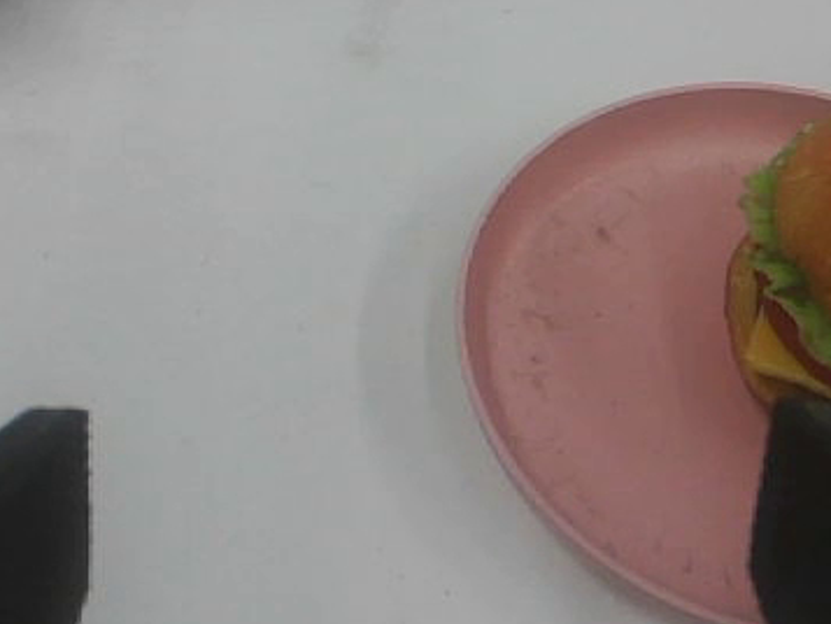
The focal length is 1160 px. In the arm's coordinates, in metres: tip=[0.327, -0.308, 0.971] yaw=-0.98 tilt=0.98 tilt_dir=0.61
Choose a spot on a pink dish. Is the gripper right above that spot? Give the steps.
Pink dish: at (611, 345)
Spot straight below the gripper: below the picture
Error right in the picture ≈ 0.065 m
Error up in the picture ≈ 0.142 m
Picture right, in the arm's axes = (cos(yaw), sin(yaw)) = (cos(-0.98), sin(-0.98)) = (0.557, -0.830)
Picture up, in the arm's axes = (-sin(yaw), cos(yaw)) = (0.830, 0.557)
Move = error right × picture right + error up × picture up = 0.065 × (0.557, -0.830) + 0.142 × (0.830, 0.557) = (0.154, 0.025) m
New position = tip + move = (0.327, -0.308) + (0.154, 0.025) = (0.481, -0.283) m
Length of the move = √(0.154² + 0.025²) = 0.156 m
Lined up (within 0.02 m)? 0.156 ≥ 0.02, so no
